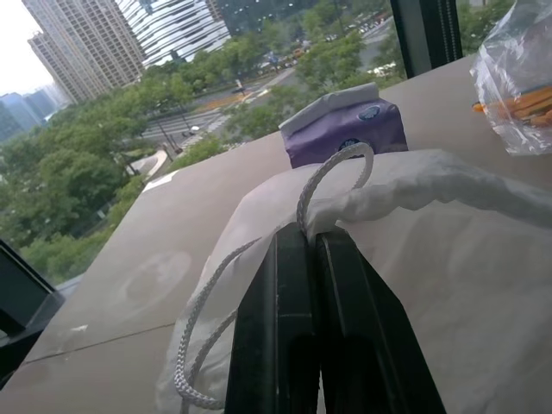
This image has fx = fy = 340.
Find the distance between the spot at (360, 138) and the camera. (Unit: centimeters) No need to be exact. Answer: I'd estimate 32 cm.
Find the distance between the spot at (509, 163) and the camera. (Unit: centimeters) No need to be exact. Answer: I'd estimate 30 cm.
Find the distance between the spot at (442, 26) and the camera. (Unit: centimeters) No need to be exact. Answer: I'd estimate 86 cm.
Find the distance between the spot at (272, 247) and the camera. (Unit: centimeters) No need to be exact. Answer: I'd estimate 8 cm.
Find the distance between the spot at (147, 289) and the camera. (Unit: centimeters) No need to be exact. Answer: I'd estimate 40 cm.
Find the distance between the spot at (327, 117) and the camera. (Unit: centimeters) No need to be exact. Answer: I'd estimate 35 cm.
